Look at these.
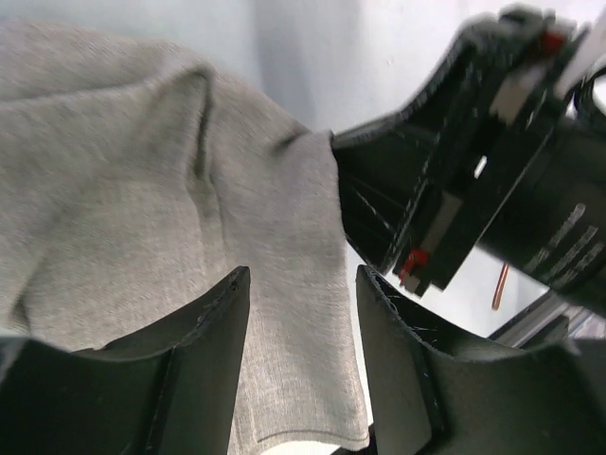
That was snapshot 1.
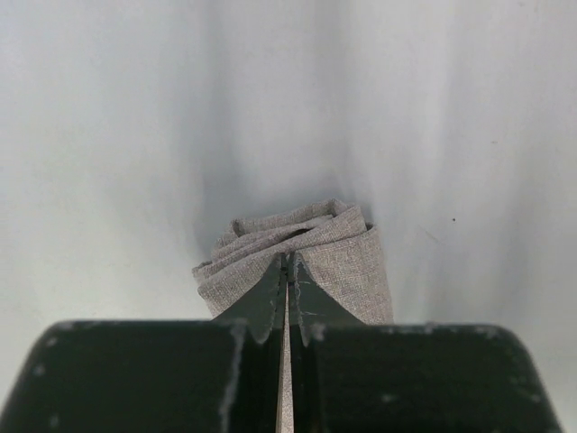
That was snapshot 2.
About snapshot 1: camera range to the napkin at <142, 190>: 6.5 inches
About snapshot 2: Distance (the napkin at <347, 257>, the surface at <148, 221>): 3.9 inches
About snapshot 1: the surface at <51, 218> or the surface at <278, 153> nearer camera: the surface at <51, 218>
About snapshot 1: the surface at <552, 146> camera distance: 4.3 inches
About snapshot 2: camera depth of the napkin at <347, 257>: 6.5 inches
